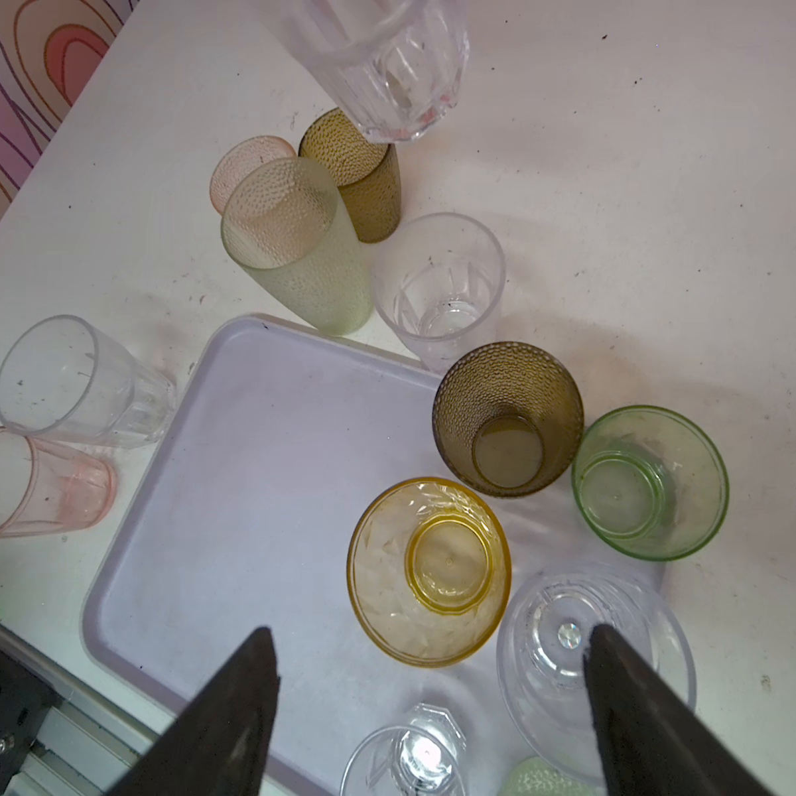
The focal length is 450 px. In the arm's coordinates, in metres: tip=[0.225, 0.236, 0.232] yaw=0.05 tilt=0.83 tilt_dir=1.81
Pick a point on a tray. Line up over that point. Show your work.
Tray: pixel (302, 426)
Spot straight below the gripper: (485, 595)
Offset right in the image ≈ -0.139 m
Offset up in the image ≈ 0.116 m
Image right, in the arm's axes = (cos(yaw), sin(yaw)) = (cos(0.05), sin(0.05)) = (0.999, 0.050)
Image up, in the arm's axes = (-sin(yaw), cos(yaw)) = (-0.050, 0.999)
Move = offset right × image right + offset up × image up = -0.139 × (0.999, 0.050) + 0.116 × (-0.050, 0.999) = (-0.145, 0.109) m
New position = tip + move = (0.225, 0.236) + (-0.145, 0.109) = (0.080, 0.345) m
Length of the move = √((-0.145)² + 0.109²) = 0.181 m
Lined up already (within 0.02 m)? 0.181 ≥ 0.02, so no
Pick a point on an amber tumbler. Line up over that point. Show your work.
Amber tumbler: pixel (505, 404)
Spot straight below the gripper: (485, 595)
Offset right in the image ≈ 0.021 m
Offset up in the image ≈ 0.114 m
Image right, in the arm's axes = (cos(yaw), sin(yaw)) = (cos(0.05), sin(0.05)) = (0.999, 0.050)
Image up, in the arm's axes = (-sin(yaw), cos(yaw)) = (-0.050, 0.999)
Move = offset right × image right + offset up × image up = 0.021 × (0.999, 0.050) + 0.114 × (-0.050, 0.999) = (0.015, 0.115) m
New position = tip + move = (0.225, 0.236) + (0.015, 0.115) = (0.240, 0.351) m
Length of the move = √(0.015² + 0.115²) = 0.116 m
Lined up already (within 0.02 m)? 0.116 ≥ 0.02, so no
